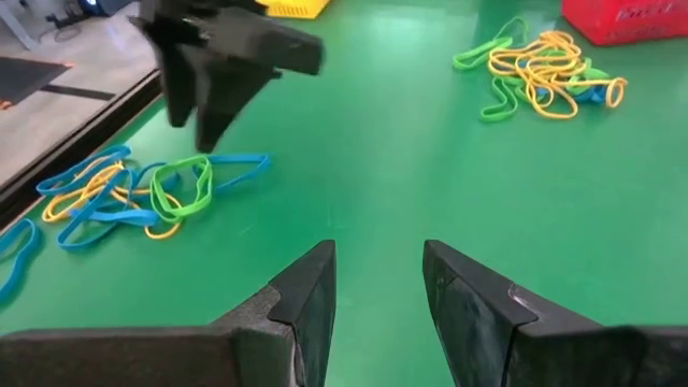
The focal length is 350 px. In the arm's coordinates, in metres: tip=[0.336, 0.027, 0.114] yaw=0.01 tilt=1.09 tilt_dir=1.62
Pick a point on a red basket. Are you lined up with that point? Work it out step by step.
Red basket: at (615, 22)
Where the gripper would land if lowered vertically: (378, 371)
Error right in the image ≈ 0.269 m
Error up in the image ≈ 0.326 m
Image right, in the arm's axes = (cos(yaw), sin(yaw)) = (cos(0.01), sin(0.01)) = (1.000, 0.010)
Image up, in the arm's axes = (-sin(yaw), cos(yaw)) = (-0.010, 1.000)
Move = error right * image right + error up * image up = 0.269 * (1.000, 0.010) + 0.326 * (-0.010, 1.000) = (0.266, 0.329) m
Target = tip + move = (0.336, 0.027) + (0.266, 0.329) = (0.602, 0.356) m
Length of the move = sqrt(0.266^2 + 0.329^2) = 0.423 m
Lined up (within 0.02 m)? 0.423 >= 0.02, so no
